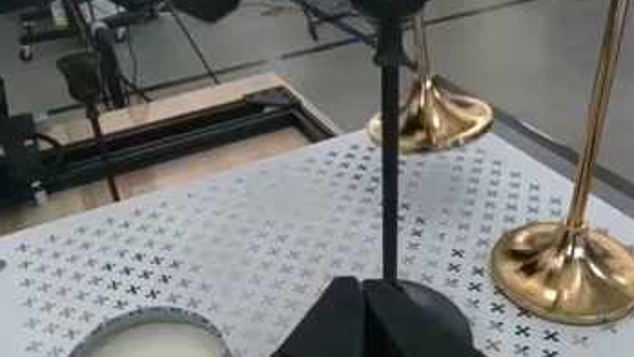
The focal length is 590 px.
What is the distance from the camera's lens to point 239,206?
341 mm

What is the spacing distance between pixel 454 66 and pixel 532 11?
0.874 m

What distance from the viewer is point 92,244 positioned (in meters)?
0.318

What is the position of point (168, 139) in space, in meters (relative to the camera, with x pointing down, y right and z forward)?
(-0.046, -0.176, 0.704)

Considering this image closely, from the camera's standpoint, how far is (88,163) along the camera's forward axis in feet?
2.224

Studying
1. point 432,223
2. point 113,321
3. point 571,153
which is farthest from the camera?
point 571,153

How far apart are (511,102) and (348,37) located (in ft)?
3.529

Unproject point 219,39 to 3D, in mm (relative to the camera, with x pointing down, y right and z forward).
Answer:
(-780, -548, 3363)

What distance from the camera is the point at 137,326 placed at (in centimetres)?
22.2

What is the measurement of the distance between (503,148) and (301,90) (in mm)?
2413

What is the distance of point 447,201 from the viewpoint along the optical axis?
1.096 ft

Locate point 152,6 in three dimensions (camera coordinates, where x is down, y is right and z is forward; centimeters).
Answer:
(-104.2, -100.0, 362.3)

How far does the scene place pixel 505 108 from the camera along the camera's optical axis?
2515 millimetres

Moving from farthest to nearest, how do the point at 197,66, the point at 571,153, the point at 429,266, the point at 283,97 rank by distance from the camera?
the point at 197,66 > the point at 571,153 > the point at 283,97 > the point at 429,266

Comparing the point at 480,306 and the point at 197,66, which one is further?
the point at 197,66

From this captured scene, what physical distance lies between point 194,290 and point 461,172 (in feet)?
0.565

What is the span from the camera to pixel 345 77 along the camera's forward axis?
2.847 metres

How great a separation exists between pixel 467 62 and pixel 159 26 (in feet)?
6.067

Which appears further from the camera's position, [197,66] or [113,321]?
[197,66]

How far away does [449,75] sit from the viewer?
9.205 feet

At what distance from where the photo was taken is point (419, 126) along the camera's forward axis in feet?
1.119

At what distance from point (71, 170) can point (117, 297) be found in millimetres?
427

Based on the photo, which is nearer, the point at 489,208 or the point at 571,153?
the point at 489,208
